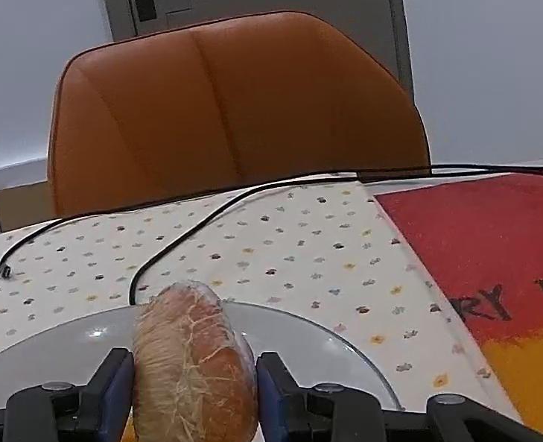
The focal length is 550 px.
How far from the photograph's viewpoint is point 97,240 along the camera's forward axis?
18.45 inches

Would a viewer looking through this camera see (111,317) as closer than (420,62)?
Yes

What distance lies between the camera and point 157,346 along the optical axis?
138 mm

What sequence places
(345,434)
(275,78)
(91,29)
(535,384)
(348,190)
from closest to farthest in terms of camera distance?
(345,434) < (535,384) < (348,190) < (275,78) < (91,29)

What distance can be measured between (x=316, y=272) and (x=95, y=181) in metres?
0.300

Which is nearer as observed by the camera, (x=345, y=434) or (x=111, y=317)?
(x=345, y=434)

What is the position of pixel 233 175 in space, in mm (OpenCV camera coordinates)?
(-47, -57, 697)

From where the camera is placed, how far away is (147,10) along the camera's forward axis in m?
1.542

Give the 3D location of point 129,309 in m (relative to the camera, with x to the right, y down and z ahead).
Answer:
(-0.072, 0.046, 0.277)

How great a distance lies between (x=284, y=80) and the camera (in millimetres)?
702

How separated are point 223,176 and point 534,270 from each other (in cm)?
43.1

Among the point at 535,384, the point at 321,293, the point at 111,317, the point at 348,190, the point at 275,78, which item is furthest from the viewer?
the point at 275,78

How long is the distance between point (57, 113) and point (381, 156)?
1.307ft

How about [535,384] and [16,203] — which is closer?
[535,384]

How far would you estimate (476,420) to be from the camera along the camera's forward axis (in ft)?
0.274

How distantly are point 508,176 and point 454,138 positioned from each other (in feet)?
3.571

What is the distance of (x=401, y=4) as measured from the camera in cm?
163.3

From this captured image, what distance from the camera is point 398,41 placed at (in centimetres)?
167.6

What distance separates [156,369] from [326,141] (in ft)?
1.981

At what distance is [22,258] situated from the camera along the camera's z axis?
0.455m

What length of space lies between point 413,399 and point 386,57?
1.597 m

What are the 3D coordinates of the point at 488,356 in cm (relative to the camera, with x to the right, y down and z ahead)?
(11.4, 6.9, 26.8)

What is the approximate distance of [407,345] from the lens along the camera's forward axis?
279 mm
